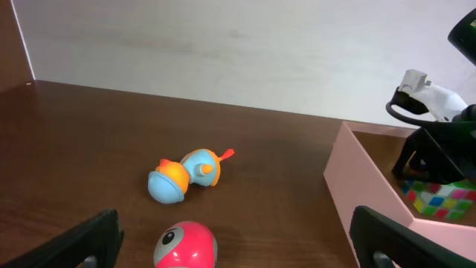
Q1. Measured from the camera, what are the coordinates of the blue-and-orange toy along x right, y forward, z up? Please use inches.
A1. (-2.2, 13.0, -1.9)

